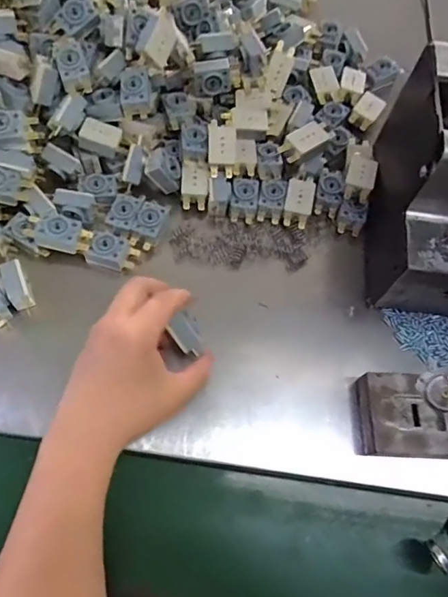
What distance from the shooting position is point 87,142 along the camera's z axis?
0.457 m

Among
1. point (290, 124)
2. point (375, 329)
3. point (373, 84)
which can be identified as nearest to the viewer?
point (375, 329)

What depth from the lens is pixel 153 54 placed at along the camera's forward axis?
1.472ft

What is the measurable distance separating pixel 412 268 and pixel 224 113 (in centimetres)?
26.7

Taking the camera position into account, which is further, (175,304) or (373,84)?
(373,84)

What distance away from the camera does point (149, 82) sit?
0.461m

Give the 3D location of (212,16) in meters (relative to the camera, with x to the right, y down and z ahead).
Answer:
(-0.014, -0.301, 0.501)

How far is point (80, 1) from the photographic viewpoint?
44.8cm

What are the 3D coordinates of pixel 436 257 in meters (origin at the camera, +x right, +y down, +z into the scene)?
(0.170, -0.032, 0.382)

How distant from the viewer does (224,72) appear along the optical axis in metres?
0.469

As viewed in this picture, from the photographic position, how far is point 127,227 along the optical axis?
44.3 cm

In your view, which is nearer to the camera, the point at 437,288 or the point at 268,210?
the point at 437,288

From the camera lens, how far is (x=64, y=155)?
17.84 inches

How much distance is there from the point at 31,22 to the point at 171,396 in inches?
15.14

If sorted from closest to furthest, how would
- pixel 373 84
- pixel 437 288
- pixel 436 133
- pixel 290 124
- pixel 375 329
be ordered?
pixel 436 133 → pixel 437 288 → pixel 375 329 → pixel 290 124 → pixel 373 84

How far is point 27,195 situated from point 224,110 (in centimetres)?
22.9

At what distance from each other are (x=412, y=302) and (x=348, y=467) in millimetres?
182

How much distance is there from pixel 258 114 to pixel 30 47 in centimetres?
23.6

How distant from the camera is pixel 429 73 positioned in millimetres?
383

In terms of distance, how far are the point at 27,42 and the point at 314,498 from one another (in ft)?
1.652

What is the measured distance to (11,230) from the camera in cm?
42.5

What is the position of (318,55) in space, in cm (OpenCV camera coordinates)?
(11.4, -29.6, 57.8)
